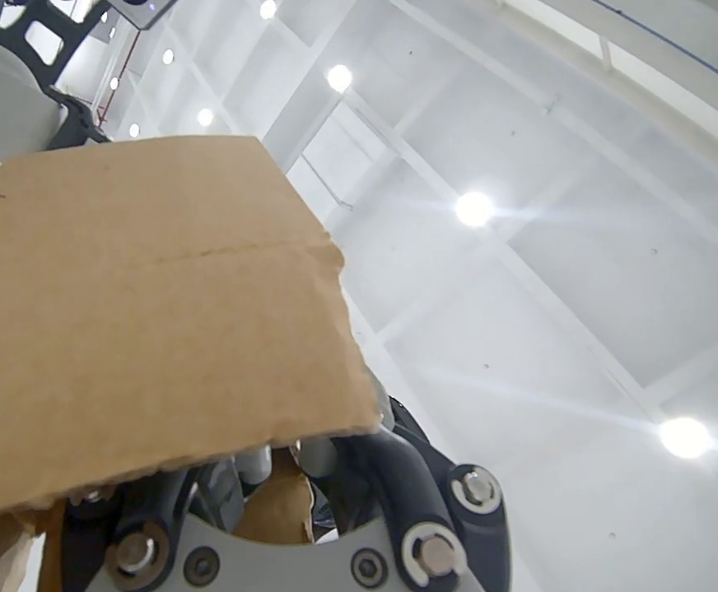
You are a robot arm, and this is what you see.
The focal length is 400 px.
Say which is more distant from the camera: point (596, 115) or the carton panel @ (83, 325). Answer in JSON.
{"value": "point (596, 115)"}

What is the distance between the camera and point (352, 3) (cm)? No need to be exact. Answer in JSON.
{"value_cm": 625}

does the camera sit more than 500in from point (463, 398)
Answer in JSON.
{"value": false}

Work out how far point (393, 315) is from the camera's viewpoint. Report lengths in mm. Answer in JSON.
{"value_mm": 6159}

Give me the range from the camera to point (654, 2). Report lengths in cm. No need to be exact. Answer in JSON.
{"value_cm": 397}

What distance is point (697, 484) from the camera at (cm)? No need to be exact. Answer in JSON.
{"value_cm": 444}

